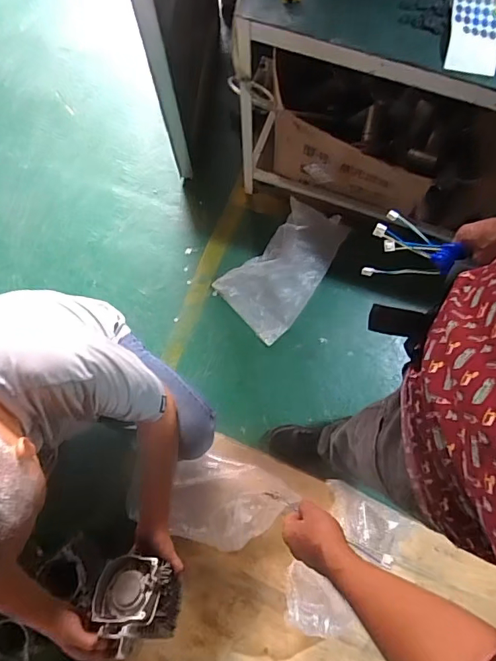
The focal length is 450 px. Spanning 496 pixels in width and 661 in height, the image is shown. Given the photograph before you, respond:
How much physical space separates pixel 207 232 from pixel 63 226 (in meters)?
0.526

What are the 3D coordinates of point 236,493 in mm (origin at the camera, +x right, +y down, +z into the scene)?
(-31, 436, 1192)

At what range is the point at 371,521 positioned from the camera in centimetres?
114.0

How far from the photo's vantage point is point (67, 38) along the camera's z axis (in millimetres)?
1855

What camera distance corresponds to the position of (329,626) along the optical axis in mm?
1045

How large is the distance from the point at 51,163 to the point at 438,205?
4.580ft

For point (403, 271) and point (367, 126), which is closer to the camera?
point (403, 271)

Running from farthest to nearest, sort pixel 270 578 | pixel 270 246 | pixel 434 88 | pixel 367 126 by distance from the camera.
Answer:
pixel 270 246
pixel 367 126
pixel 270 578
pixel 434 88

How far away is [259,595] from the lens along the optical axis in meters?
1.181

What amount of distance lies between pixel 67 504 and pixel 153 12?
134.6 cm

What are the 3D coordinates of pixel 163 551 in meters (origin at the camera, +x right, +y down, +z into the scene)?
(-0.174, 0.452, 0.912)

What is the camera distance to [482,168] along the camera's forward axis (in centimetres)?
137.9

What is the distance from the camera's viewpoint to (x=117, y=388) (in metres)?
0.797

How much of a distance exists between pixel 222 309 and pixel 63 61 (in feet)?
4.101

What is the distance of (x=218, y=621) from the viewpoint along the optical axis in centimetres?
116.1

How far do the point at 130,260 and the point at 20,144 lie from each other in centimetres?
65.4

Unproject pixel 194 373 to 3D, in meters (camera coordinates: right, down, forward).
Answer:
(-0.170, 0.136, 1.425)

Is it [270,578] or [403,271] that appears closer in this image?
[403,271]

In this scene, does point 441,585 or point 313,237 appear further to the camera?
point 313,237

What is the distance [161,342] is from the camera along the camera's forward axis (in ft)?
4.845

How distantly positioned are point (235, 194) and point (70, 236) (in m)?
0.621

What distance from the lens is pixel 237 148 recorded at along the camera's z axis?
1.799 m

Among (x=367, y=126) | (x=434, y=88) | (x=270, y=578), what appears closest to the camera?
(x=434, y=88)
